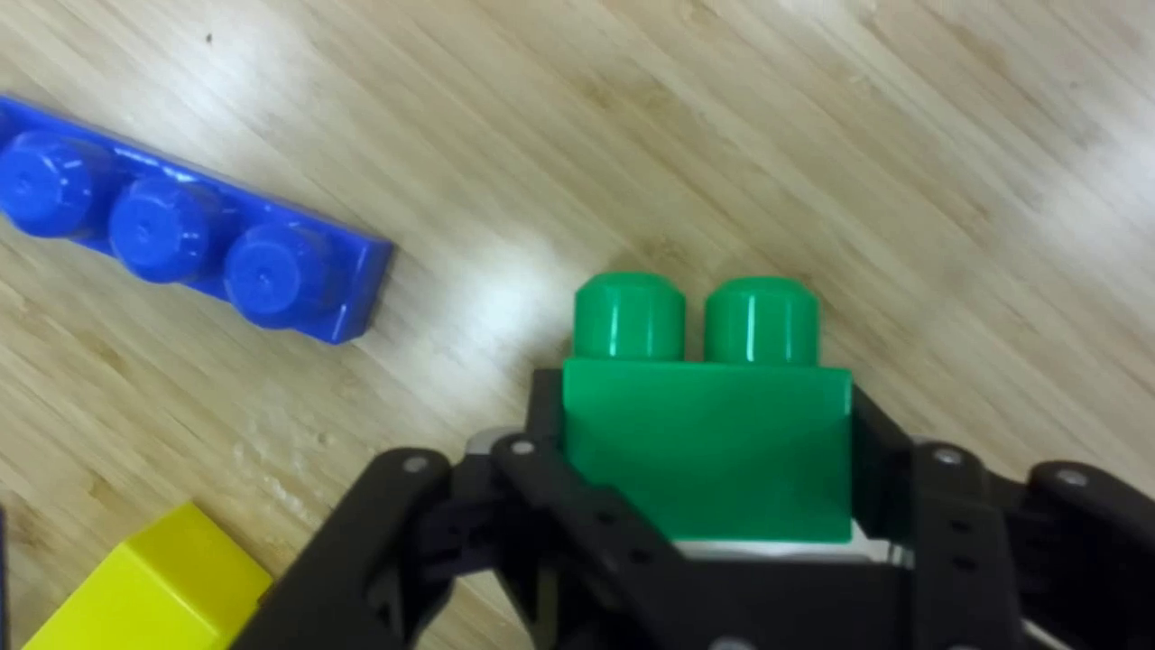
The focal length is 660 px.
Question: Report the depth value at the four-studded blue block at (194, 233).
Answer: 16.5 centimeters

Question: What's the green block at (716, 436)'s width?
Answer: 6.3 centimeters

